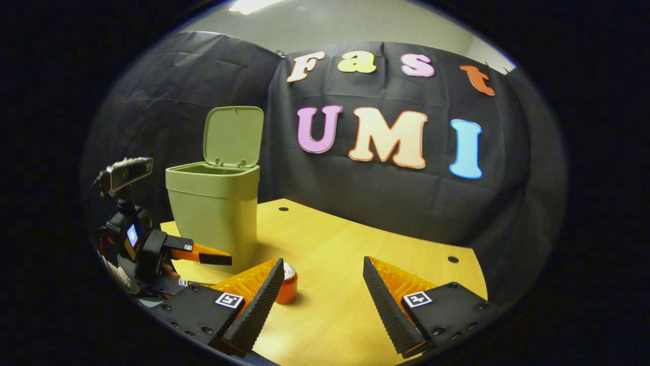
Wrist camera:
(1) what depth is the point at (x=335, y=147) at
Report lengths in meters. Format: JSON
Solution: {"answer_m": 0.796}
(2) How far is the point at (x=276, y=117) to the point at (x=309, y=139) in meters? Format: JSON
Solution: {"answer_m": 0.400}
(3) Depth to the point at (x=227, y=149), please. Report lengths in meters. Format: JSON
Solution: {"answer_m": 0.384}
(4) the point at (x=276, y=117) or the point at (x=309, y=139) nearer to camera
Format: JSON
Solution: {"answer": "point at (x=309, y=139)"}
